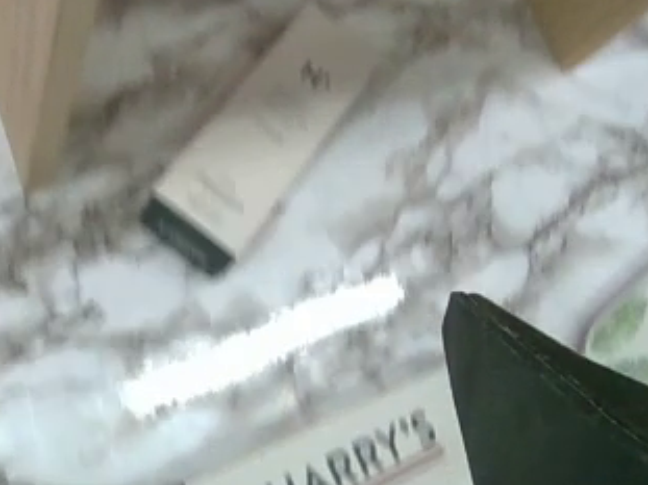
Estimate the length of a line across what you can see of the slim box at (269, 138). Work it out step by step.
Real size ≈ 5.8 cm
Edges: (225, 102), (307, 170)
Size in pixels = sqrt((307 - 225)^2 + (170 - 102)^2) = 107 px
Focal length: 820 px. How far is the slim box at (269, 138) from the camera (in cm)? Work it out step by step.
Distance = focal length * real size / size in pixels = 820 * 5.8 / 107 = 44.4 cm
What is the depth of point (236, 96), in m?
0.452
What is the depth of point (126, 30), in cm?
48.6
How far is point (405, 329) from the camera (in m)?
0.471
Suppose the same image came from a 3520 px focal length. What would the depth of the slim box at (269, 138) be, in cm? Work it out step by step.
Distance = focal length * real size / size in pixels = 3520 * 5.8 / 107 = 190.8 cm
